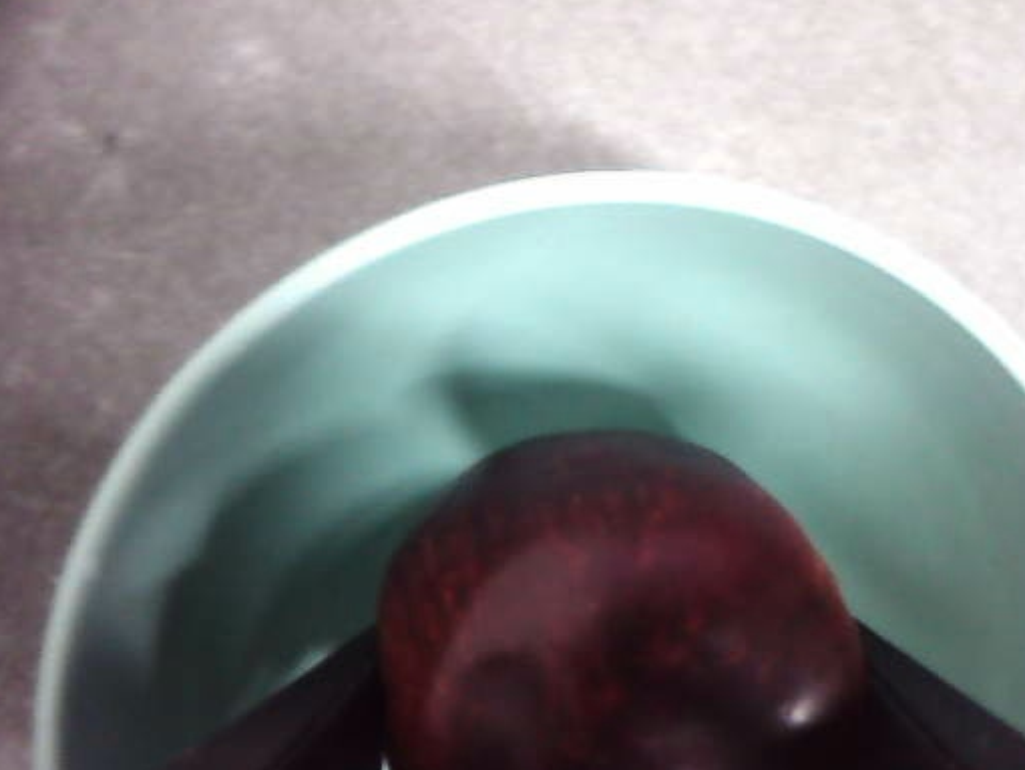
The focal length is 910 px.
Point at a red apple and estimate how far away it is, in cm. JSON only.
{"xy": [626, 668], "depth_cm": 9.3}
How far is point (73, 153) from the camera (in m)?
0.143
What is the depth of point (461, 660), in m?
0.096
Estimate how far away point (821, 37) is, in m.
0.160
